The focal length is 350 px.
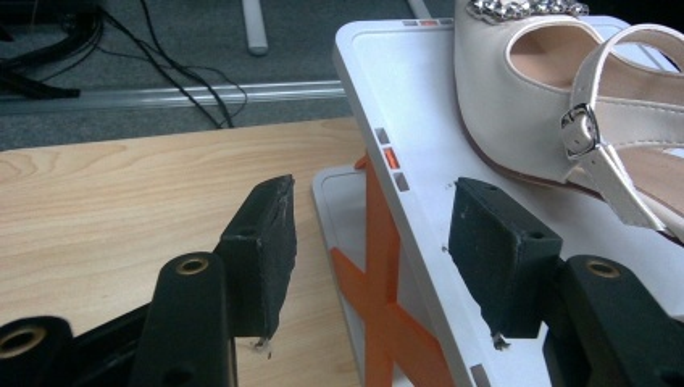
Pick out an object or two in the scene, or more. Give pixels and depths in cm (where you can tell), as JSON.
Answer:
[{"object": "small grey rack", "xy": [420, 121], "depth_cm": 18.0}, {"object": "rhinestone buckle", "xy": [523, 10]}]

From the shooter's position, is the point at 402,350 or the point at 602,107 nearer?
the point at 602,107

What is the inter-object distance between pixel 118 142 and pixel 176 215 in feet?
0.339

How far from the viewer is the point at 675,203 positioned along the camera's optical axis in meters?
0.112

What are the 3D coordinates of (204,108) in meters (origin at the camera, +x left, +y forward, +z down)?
(0.458, 1.158, -0.282)

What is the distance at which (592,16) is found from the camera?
26.8 cm

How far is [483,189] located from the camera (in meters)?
0.093

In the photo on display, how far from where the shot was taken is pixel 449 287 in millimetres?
137

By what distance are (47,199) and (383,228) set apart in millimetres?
305

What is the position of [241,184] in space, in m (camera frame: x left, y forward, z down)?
(0.098, 0.339, -0.009)

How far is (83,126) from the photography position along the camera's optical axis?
1.057m

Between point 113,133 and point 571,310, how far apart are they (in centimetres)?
126.1

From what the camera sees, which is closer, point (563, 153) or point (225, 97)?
point (563, 153)

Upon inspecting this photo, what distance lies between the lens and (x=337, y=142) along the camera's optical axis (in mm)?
383

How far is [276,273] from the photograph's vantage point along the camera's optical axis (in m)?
0.082

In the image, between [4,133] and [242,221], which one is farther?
[4,133]

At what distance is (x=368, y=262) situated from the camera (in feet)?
0.670

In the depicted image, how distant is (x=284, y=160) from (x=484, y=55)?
0.233 m
